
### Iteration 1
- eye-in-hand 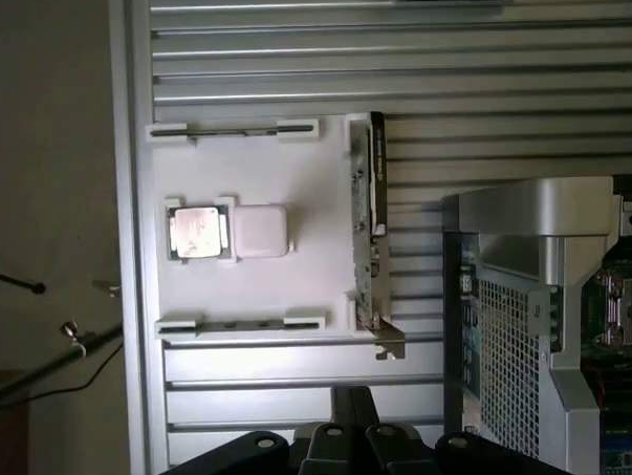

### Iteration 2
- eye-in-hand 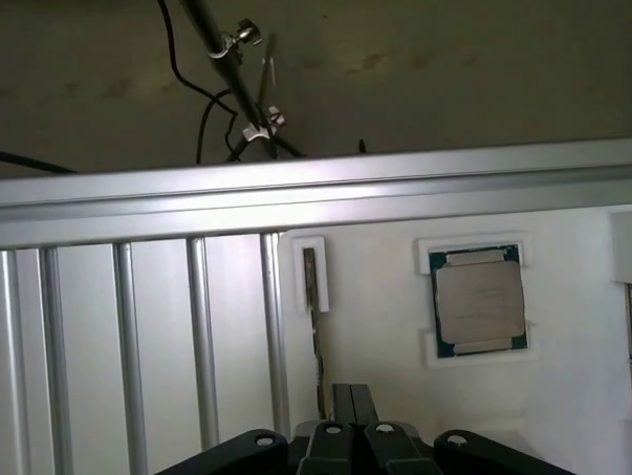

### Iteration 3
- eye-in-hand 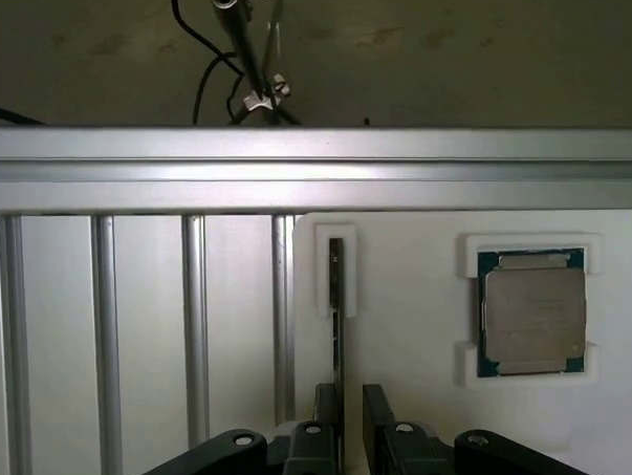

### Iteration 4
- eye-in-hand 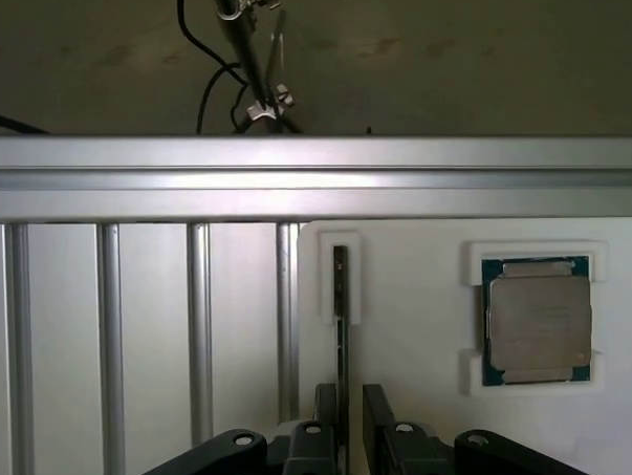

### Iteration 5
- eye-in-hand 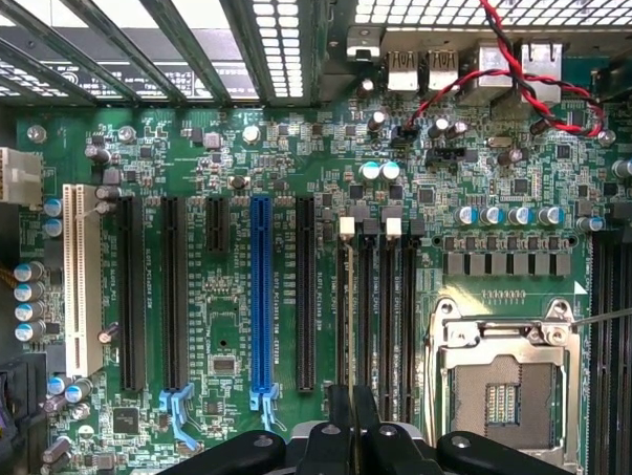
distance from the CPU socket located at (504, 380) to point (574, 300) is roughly 2.1 in
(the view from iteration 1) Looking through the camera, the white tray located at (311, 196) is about 14.3 in away.
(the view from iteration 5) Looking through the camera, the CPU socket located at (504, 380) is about 7.8 in away.
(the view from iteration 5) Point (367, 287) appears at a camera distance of 7.8 in.
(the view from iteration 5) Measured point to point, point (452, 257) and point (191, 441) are 5.8 in apart.
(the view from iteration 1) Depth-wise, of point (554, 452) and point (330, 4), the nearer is point (554, 452).
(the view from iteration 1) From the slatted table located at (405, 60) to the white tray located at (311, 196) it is 5.9 in.
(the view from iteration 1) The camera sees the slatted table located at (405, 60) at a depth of 14.6 in.
